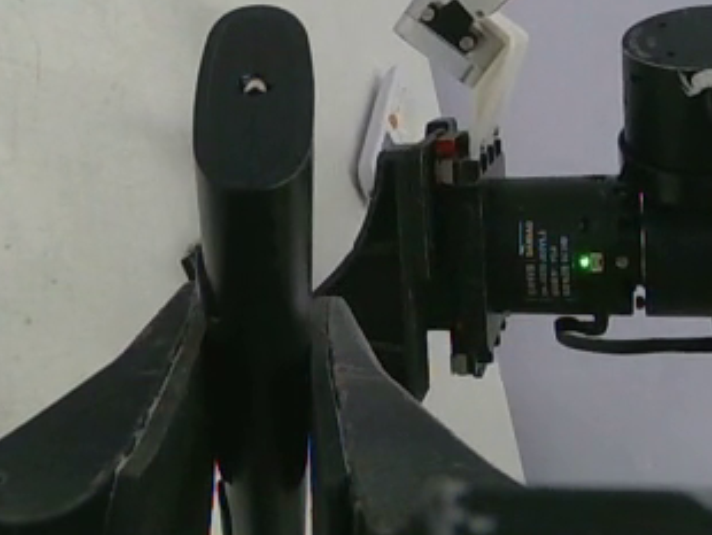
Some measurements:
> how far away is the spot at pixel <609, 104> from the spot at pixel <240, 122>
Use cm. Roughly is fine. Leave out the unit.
77
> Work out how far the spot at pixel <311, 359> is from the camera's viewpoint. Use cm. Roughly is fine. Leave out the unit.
12
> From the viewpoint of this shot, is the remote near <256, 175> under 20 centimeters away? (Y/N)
Y
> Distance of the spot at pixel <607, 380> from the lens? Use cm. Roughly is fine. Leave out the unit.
83
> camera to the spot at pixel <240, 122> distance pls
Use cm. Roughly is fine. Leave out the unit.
10
